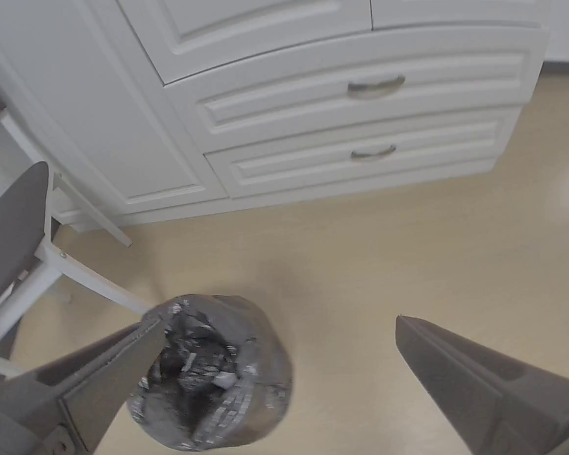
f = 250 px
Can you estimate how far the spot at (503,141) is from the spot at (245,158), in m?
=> 0.690 m
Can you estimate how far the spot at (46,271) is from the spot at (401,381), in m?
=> 0.689 m
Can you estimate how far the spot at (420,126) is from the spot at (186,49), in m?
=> 0.513 m
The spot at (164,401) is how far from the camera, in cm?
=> 32.3 cm
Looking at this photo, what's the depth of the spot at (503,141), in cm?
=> 52.9 cm
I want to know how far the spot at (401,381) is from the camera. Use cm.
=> 45.9 cm
